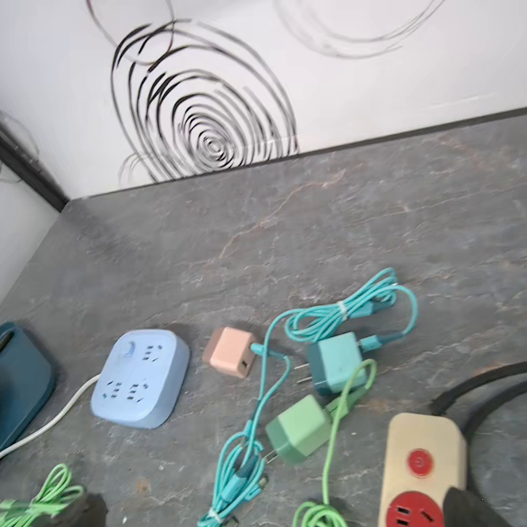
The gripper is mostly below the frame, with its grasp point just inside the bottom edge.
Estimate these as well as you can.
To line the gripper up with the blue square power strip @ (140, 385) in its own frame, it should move 144 mm to the left and 142 mm down.
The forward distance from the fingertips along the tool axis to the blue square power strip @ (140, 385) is 231 mm.
